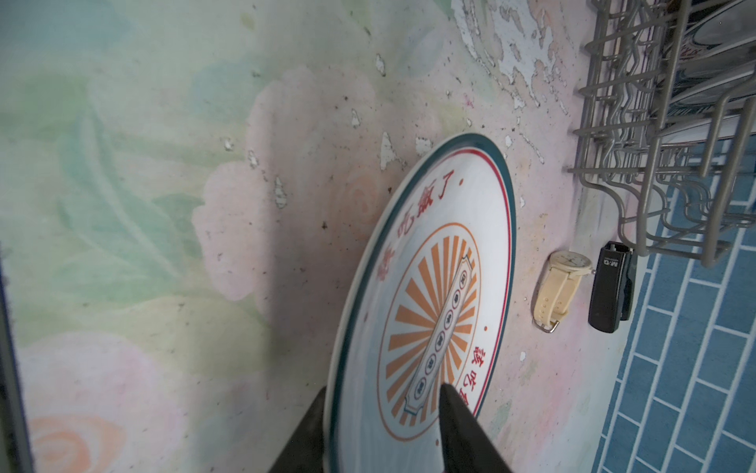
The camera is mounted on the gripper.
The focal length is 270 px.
The arm's lateral step to align the jaws with the top round plate at <421, 329> is 2 centimeters to the right.
The approach depth from the fingertips to the top round plate at <421, 329> is about 3 centimeters.
The sideways correction needed to align the end effector with the cream watch at <568, 265> is 17 centimeters to the right.
The fingertips would draw even with the cream watch at <568, 265> after a forward move of 15 centimeters.
